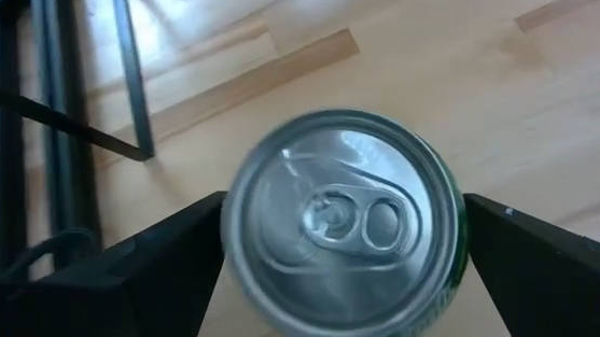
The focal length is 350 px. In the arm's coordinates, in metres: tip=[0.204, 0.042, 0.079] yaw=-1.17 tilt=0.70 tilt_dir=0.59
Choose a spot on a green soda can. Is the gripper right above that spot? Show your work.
Green soda can: pixel (343, 218)
Spot straight below the gripper: (346, 207)
Error right in the image ≈ 0.000 m
Error up in the image ≈ -0.007 m
Image right, in the arm's axes = (cos(yaw), sin(yaw)) = (cos(-1.17), sin(-1.17)) = (0.390, -0.921)
Image up, in the arm's axes = (-sin(yaw), cos(yaw)) = (0.921, 0.390)
Move = error right · image right + error up · image up = 0.000 · (0.390, -0.921) + (-0.007) · (0.921, 0.390) = (-0.006, -0.003) m
Goal = tip + move = (0.204, 0.042) + (-0.006, -0.003) = (0.198, 0.039) m
Distance to move = √((-0.006)² + (-0.003)²) = 0.007 m
Lined up (within 0.02 m)? 0.007 < 0.02, so yes
